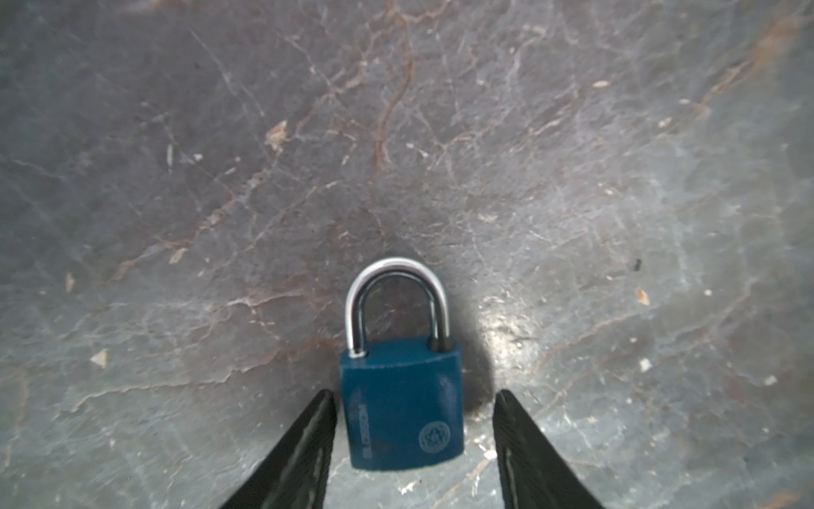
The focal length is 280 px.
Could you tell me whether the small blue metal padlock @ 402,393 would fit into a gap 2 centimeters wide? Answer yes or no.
No.

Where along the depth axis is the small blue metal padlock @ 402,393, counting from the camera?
Approximately 8.5 centimeters.

